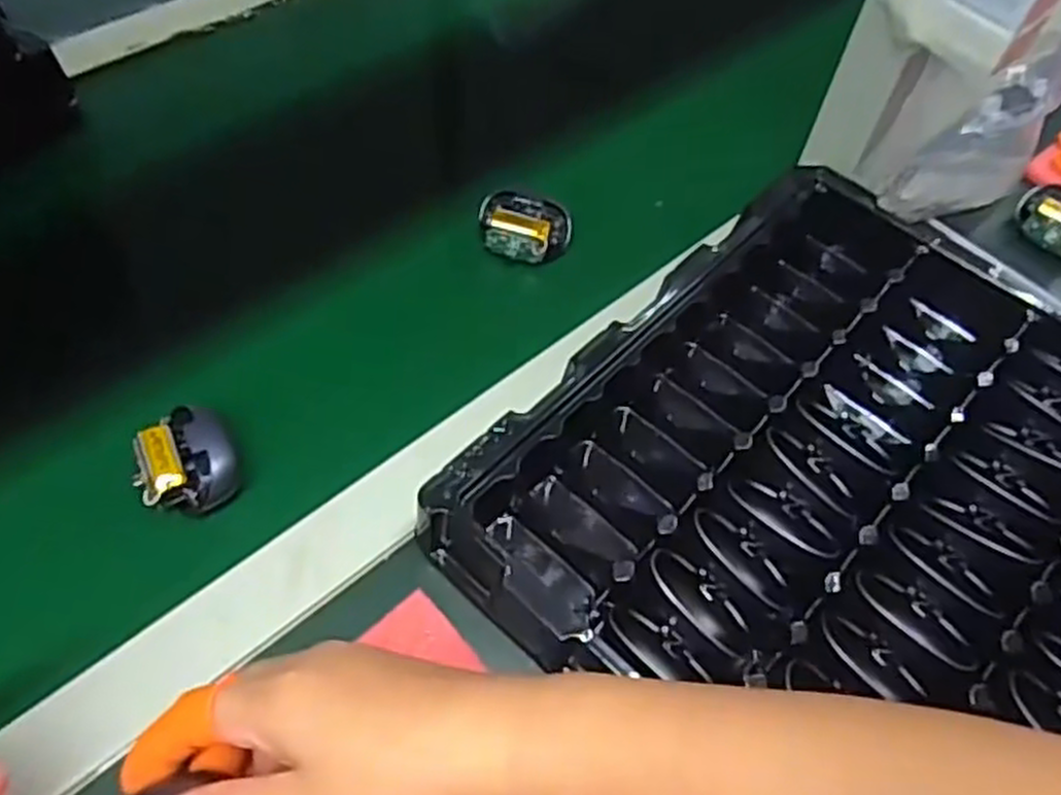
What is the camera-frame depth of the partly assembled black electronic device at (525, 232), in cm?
50.3
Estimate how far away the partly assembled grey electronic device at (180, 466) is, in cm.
40.0
